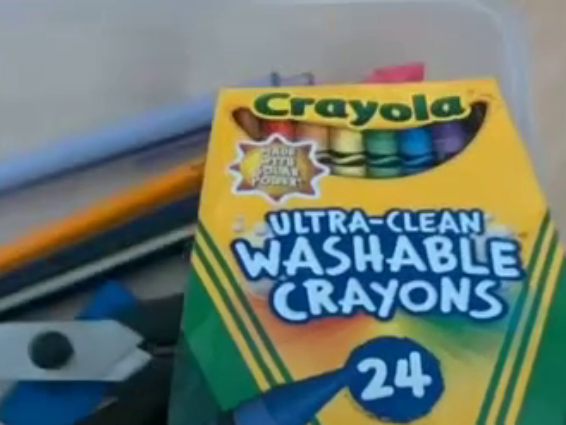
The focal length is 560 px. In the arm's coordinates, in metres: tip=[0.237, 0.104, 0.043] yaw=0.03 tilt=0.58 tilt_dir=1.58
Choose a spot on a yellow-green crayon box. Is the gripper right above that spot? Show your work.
Yellow-green crayon box: at (396, 405)
Going straight down, the gripper lands at: (378, 389)
Gap right in the picture ≈ -0.001 m
Gap up in the picture ≈ -0.003 m
Picture right, in the arm's axes = (cos(yaw), sin(yaw)) = (cos(0.03), sin(0.03)) = (1.000, 0.030)
Picture up, in the arm's axes = (-sin(yaw), cos(yaw)) = (-0.030, 1.000)
Move = gap right · picture right + gap up · picture up = -0.001 · (1.000, 0.030) + (-0.003) · (-0.030, 1.000) = (-0.001, -0.003) m
Goal = tip + move = (0.237, 0.104) + (-0.001, -0.003) = (0.236, 0.101) m
Length of the move = √((-0.001)² + (-0.003)²) = 0.003 m
Lined up (within 0.02 m)? 0.003 < 0.02, so yes
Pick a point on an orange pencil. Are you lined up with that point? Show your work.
Orange pencil: at (152, 195)
Going straight down, the gripper lands at: (378, 389)
Gap right in the picture ≈ -0.059 m
Gap up in the picture ≈ 0.057 m
Picture right, in the arm's axes = (cos(yaw), sin(yaw)) = (cos(0.03), sin(0.03)) = (1.000, 0.030)
Picture up, in the arm's axes = (-sin(yaw), cos(yaw)) = (-0.030, 1.000)
Move = gap right · picture right + gap up · picture up = -0.059 · (1.000, 0.030) + 0.057 · (-0.030, 1.000) = (-0.061, 0.055) m
Goal = tip + move = (0.237, 0.104) + (-0.061, 0.055) = (0.176, 0.159) m
Length of the move = √((-0.061)² + 0.055²) = 0.082 m
Lined up (within 0.02 m)? 0.082 ≥ 0.02, so no
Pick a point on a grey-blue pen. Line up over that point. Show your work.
Grey-blue pen: at (171, 123)
Going straight down, the gripper lands at: (378, 389)
Gap right in the picture ≈ -0.056 m
Gap up in the picture ≈ 0.080 m
Picture right, in the arm's axes = (cos(yaw), sin(yaw)) = (cos(0.03), sin(0.03)) = (1.000, 0.030)
Picture up, in the arm's axes = (-sin(yaw), cos(yaw)) = (-0.030, 1.000)
Move = gap right · picture right + gap up · picture up = -0.056 · (1.000, 0.030) + 0.080 · (-0.030, 1.000) = (-0.058, 0.078) m
Goal = tip + move = (0.237, 0.104) + (-0.058, 0.078) = (0.179, 0.182) m
Length of the move = √((-0.058)² + 0.078²) = 0.097 m
Lined up before the move (within 0.02 m)? 0.097 ≥ 0.02, so no
